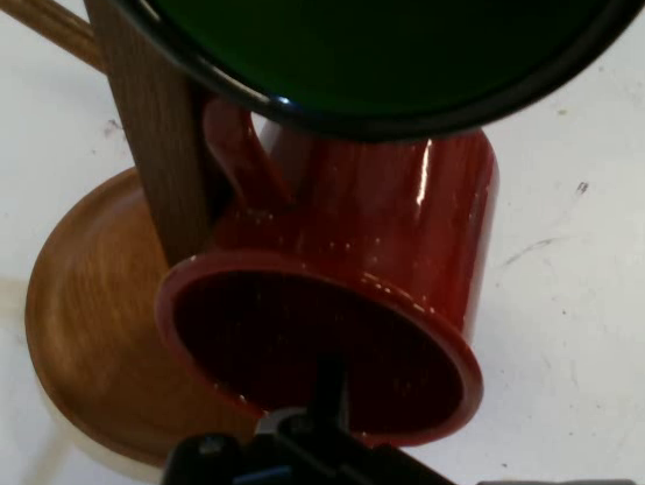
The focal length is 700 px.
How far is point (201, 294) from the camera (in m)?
0.22
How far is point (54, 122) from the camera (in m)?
0.36
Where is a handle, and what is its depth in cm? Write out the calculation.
Position in the image: (257, 181)
Endpoints: (212, 99), (272, 210)
Size in the image = sqrt((272 - 212)^2 + (210 - 99)^2) = 126 px
Actual size ≈ 3.4 cm
Depth = focal length * actual size / size in the image = 700 * 3.4 / 126 = 18.9 cm
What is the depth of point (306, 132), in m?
0.13
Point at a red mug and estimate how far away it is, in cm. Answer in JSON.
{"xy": [345, 251], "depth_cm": 18.4}
